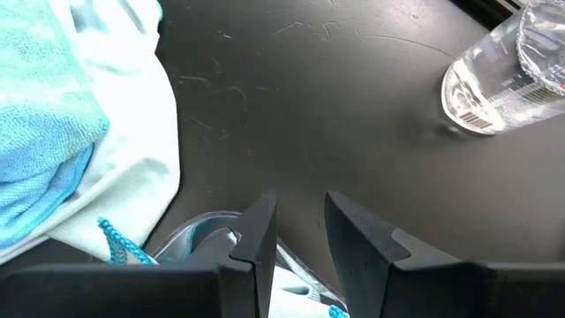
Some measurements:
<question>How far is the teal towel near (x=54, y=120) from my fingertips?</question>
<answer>17.4 centimeters</answer>
